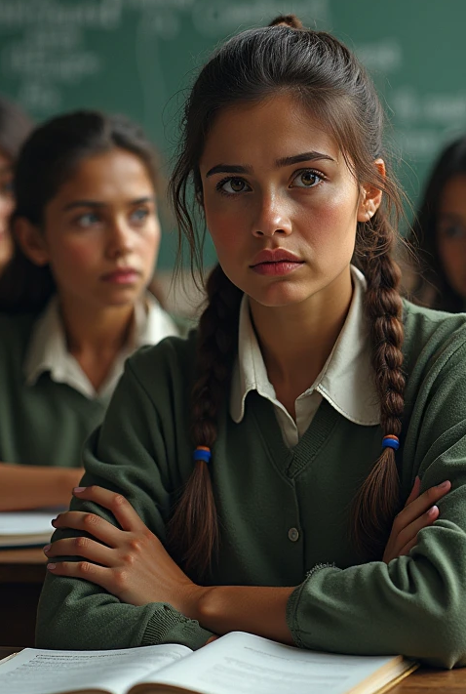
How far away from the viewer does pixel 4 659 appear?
130 centimetres

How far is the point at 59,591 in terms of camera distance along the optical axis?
1.40 meters

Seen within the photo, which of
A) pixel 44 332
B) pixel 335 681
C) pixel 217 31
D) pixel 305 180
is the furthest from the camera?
pixel 217 31

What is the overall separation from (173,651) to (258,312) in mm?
536

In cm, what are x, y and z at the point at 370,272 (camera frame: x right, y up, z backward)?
(19, 10, -161)

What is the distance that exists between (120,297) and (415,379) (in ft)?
3.27

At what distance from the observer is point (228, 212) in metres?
1.44

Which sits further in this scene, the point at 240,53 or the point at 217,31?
the point at 217,31

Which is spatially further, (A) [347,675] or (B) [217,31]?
(B) [217,31]

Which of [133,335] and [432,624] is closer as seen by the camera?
[432,624]

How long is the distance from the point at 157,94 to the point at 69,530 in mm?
3233

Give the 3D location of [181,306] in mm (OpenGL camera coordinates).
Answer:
(-185, 148, -4174)

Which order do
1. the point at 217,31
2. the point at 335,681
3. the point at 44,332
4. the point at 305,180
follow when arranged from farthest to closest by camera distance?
the point at 217,31 > the point at 44,332 > the point at 305,180 > the point at 335,681

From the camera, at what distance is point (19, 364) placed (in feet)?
7.83

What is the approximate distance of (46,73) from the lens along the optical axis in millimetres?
4597

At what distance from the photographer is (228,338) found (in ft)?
5.36

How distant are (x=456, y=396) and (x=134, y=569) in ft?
1.46

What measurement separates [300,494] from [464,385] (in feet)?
0.85

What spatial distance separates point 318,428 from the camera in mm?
1525

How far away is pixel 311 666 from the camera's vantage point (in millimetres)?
1186

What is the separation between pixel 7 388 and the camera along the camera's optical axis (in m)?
2.36

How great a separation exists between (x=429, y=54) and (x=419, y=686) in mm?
3430

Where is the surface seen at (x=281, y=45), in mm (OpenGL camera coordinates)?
(62, 386, -1468)
